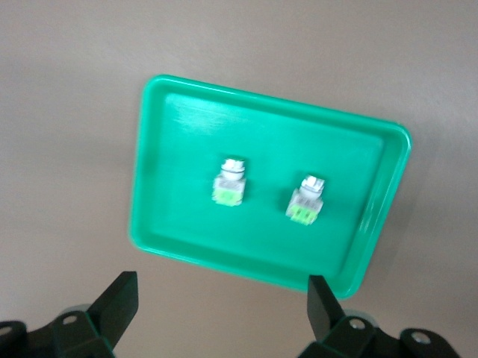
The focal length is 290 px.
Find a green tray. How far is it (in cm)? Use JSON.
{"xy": [196, 123], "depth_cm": 39.1}
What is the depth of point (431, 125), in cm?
35.9
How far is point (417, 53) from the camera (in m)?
0.338
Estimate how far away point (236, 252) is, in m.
0.438
